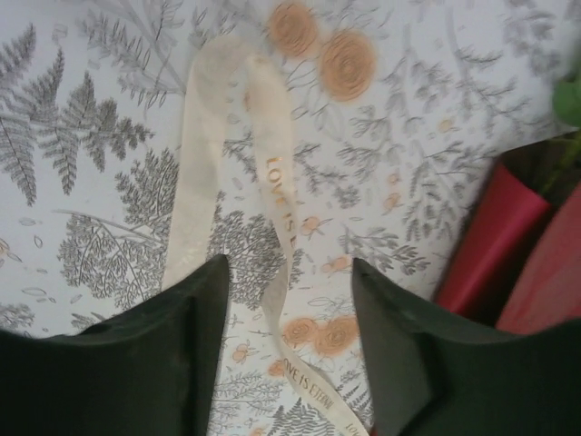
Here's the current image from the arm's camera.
Comparing how far the spot at (135,325) and the spot at (249,183) are from the camera, the farther is the spot at (249,183).
Comparing how far the spot at (41,292) and the spot at (305,229) are from the camera, the farther is the spot at (305,229).
The real-world distance between the spot at (135,325) and the spot at (357,219) is approximately 210 mm.
